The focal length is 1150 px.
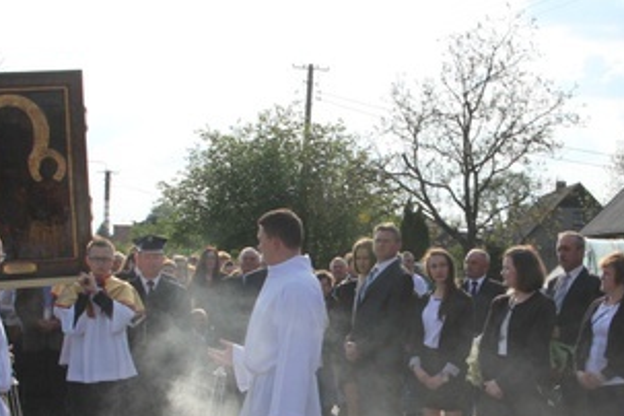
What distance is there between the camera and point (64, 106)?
7837mm

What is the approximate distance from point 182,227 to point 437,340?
32.6 meters

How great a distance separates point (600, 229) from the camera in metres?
52.9

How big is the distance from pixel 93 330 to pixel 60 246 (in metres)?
1.90

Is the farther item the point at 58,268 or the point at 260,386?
the point at 58,268

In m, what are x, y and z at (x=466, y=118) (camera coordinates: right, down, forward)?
(6.05, -3.48, 45.02)

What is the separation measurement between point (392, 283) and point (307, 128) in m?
32.4

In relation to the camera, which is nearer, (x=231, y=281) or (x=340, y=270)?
(x=231, y=281)

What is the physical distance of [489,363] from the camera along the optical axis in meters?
8.21

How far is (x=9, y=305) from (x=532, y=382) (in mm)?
6253

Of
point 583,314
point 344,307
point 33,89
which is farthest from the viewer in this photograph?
point 344,307

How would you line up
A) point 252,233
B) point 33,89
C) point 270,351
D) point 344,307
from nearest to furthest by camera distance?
point 270,351, point 33,89, point 344,307, point 252,233

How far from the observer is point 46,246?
7.95m

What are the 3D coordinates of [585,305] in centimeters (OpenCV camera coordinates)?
(229, 82, 946)

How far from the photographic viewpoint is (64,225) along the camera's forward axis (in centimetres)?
788

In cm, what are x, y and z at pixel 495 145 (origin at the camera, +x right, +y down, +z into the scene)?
(720, -245, 4504)

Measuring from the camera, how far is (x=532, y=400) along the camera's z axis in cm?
779

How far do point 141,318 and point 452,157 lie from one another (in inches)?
1420

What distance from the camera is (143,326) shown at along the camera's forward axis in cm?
1067

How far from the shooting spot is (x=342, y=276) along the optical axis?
15176mm

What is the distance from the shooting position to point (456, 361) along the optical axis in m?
9.27

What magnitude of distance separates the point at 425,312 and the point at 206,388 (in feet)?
10.4

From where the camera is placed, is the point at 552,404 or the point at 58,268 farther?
the point at 552,404
